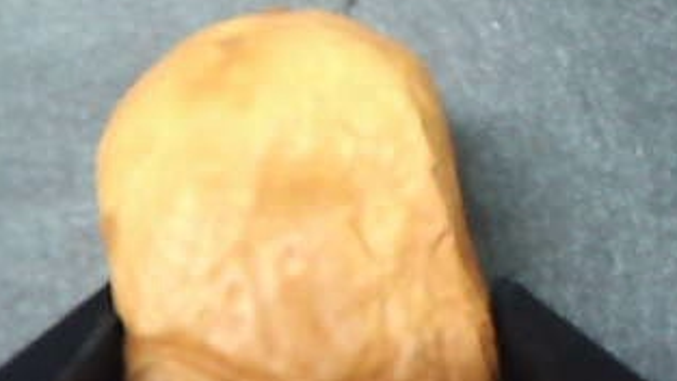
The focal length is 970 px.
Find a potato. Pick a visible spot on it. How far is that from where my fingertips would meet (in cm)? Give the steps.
Where the fingertips would meet: at (315, 315), depth: about 12.3 cm
Potato: at (306, 314), depth: about 9.8 cm
Forward = object depth - fingertip depth = 9.8 - 12.3 = -2.5 cm
Right of the fingertips: about -0.1 cm
Down from the fingertips: about -0.6 cm
Straight-line distance = sqrt(forward^2 + right^2 + down^2) = sqrt((-2.5)^2 + (-0.1)^2 + (-0.6)^2) = 2.6 cm
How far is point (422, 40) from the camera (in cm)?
17.1
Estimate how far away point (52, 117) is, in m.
0.161
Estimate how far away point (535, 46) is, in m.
0.173
